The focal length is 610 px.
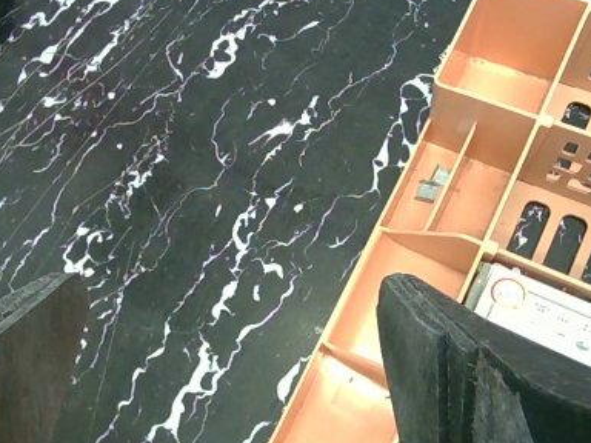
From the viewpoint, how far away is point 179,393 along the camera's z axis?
1.337 ft

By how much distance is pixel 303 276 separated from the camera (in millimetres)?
421

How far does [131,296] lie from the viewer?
0.434 metres

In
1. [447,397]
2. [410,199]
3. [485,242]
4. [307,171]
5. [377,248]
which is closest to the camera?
[447,397]

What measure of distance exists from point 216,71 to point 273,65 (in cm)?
4.7

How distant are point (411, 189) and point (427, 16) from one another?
0.152m

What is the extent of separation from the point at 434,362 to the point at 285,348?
0.996 ft

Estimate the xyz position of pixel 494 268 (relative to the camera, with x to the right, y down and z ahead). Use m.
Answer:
(0.104, 0.024, 0.324)

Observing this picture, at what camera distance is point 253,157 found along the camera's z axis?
1.494 ft

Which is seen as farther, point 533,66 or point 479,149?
point 533,66

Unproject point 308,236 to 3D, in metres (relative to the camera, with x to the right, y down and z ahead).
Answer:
(0.009, 0.010, 0.430)

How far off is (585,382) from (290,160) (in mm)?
376

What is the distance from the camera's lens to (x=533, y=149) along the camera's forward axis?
1.203 feet

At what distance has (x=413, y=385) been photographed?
0.124m

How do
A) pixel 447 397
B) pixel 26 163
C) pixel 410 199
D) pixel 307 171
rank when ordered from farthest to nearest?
pixel 26 163, pixel 307 171, pixel 410 199, pixel 447 397

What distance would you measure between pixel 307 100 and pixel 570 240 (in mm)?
209

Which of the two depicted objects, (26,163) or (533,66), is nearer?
(533,66)

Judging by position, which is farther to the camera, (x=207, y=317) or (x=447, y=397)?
(x=207, y=317)

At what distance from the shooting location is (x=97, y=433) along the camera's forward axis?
1.332 ft

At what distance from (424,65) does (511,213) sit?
13.1 centimetres

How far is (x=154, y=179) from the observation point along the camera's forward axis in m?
0.461

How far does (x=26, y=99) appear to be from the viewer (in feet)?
1.654

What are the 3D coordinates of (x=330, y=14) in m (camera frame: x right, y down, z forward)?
(0.027, -0.166, 0.487)
